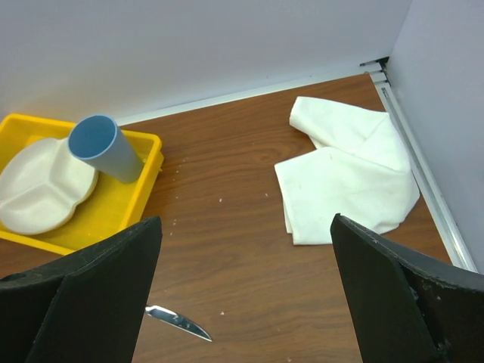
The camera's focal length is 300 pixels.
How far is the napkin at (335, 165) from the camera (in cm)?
50.3
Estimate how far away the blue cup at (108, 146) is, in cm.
50.6
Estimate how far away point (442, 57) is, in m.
0.48
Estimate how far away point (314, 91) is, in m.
0.63
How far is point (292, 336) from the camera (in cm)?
45.0
